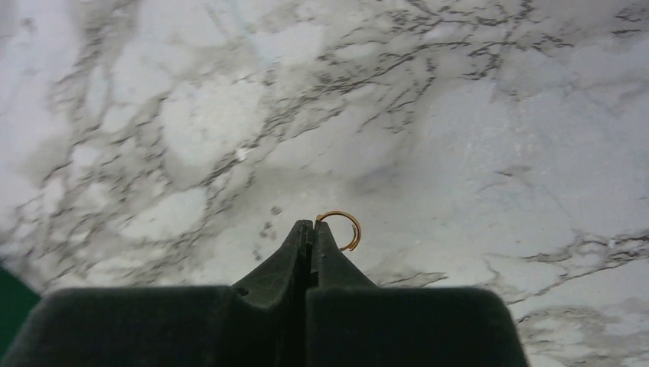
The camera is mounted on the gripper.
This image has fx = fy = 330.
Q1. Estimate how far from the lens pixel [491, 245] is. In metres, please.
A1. 0.172

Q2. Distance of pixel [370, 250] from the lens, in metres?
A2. 0.188

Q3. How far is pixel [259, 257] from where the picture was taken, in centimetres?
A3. 20.6

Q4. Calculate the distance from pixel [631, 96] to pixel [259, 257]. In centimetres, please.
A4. 19.9

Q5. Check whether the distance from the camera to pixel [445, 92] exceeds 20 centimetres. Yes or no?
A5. no

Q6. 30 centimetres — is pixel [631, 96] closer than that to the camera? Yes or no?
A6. yes

